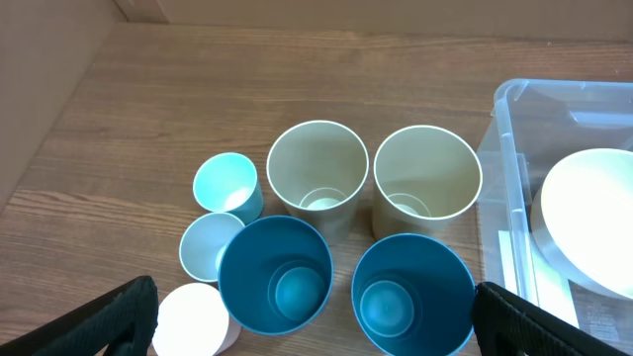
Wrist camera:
If I add a logo on one half, which half keeps it off the part of the container at (559, 118), right or left? left
If the container at (559, 118) were pushed directly away from the centre of the photo, which way would it move in the image, right or left? right
